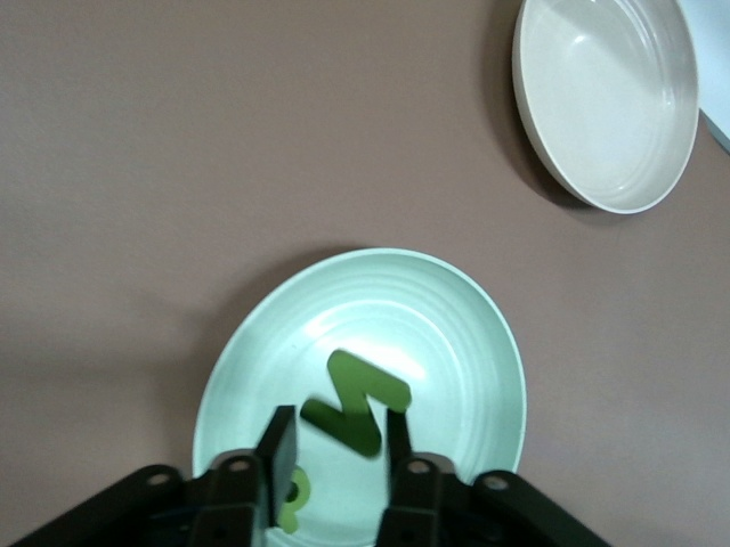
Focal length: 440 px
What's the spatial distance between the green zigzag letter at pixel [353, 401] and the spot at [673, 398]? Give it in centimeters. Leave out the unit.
32.2
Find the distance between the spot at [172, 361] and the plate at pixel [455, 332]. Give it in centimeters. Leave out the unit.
16.4
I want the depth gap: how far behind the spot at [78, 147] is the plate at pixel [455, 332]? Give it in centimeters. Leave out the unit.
7.6
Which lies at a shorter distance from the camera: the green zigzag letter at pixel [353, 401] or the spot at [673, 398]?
green zigzag letter at pixel [353, 401]
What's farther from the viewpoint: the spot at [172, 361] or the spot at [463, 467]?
spot at [463, 467]
